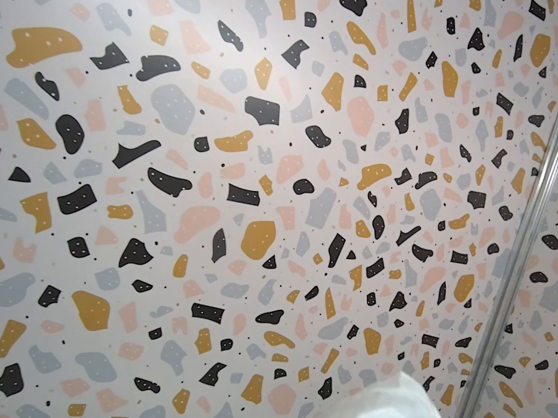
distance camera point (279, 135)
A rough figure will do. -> 59 cm.
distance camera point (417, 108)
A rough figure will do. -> 68 cm.
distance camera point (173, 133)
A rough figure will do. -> 54 cm.
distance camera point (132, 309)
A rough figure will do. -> 55 cm.
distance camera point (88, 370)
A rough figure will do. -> 55 cm.
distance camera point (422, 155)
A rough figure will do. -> 69 cm.
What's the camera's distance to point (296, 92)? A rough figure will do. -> 59 cm.
